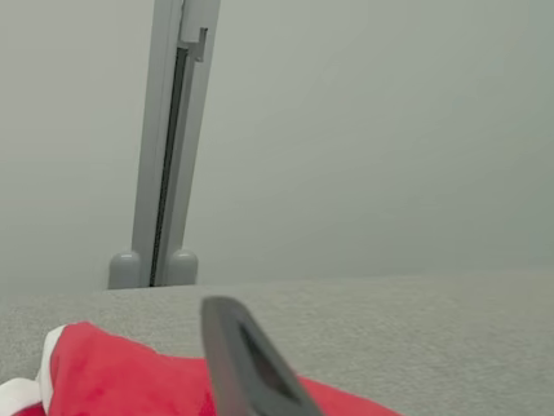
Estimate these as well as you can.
Prompt: From the viewpoint of this shot, is the point at (497,291) under 100 centimeters away?
Response: Yep.

Prompt: So how much further back is the point at (102,56) than the point at (471,318), then? Round it.
Response: Approximately 18 centimeters.

Prompt: Is the point at (549,301) in front of the point at (243,209), as seen from the camera?
Response: Yep.

Prompt: What is the direct line distance between the point at (549,301) and the point at (102,56)? Round it.
Response: Approximately 46 centimeters.

Prompt: Tell me the distance from the camera to the point at (474,169). Round it.
Response: Approximately 92 centimeters.

Prompt: So how far away from us is the point at (399,60) in this picture? Round it.
Response: Approximately 81 centimeters.

